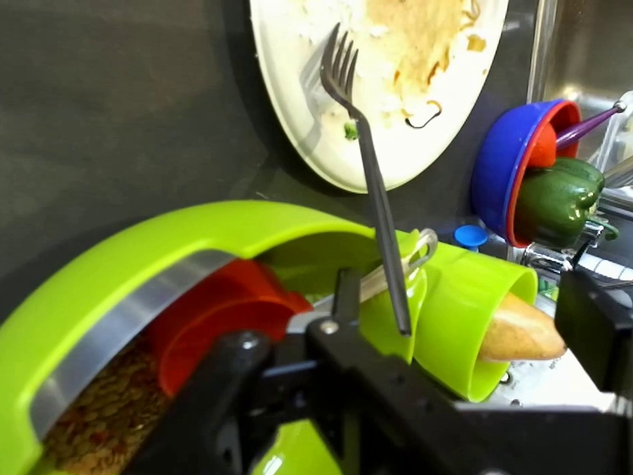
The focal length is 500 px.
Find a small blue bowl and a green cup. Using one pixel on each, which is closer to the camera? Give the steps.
Small blue bowl: pixel (510, 140), depth ~ 41.6 cm
Green cup: pixel (471, 277), depth ~ 28.1 cm
Compare the depths: 28.1 < 41.6
Closer to the camera: green cup
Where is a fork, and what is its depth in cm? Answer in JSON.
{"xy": [337, 62], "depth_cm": 24.7}
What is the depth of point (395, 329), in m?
0.24
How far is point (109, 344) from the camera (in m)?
0.12
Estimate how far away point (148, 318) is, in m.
0.12
